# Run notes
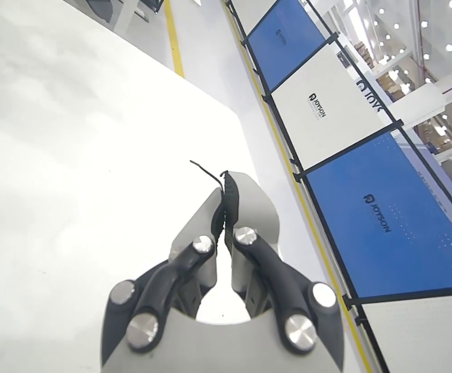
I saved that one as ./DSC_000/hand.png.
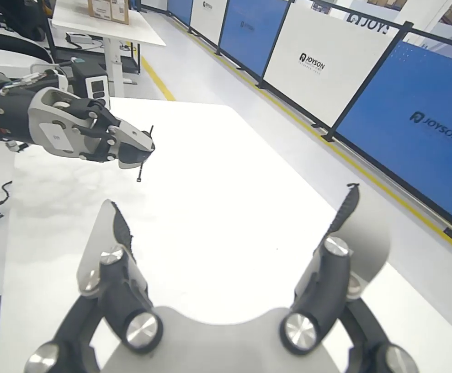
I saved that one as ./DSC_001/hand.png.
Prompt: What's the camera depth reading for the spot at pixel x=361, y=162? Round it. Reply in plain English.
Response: It's roughly 2.2m from the lens.

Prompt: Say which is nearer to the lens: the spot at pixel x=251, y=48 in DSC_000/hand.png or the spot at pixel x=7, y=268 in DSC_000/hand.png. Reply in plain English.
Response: I'd say the spot at pixel x=7, y=268 in DSC_000/hand.png.

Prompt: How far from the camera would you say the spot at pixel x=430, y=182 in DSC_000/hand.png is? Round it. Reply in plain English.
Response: Roughly 1.8m.

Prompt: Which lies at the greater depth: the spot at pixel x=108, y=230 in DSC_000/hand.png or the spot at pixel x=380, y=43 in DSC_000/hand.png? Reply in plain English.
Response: That's the spot at pixel x=380, y=43 in DSC_000/hand.png.

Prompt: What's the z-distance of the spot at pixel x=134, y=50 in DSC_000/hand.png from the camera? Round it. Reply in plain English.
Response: The camera is 0.5m from the spot at pixel x=134, y=50 in DSC_000/hand.png.

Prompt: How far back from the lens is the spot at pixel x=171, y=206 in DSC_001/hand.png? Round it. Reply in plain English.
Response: 0.4m from the camera.

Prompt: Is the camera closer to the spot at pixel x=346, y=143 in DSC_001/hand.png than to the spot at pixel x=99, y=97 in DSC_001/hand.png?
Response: no

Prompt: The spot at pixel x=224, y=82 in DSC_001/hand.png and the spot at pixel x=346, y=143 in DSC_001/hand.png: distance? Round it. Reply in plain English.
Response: Looks like 1.7m.

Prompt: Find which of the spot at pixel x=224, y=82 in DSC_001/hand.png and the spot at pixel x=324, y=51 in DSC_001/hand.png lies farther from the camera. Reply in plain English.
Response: My answer is the spot at pixel x=224, y=82 in DSC_001/hand.png.

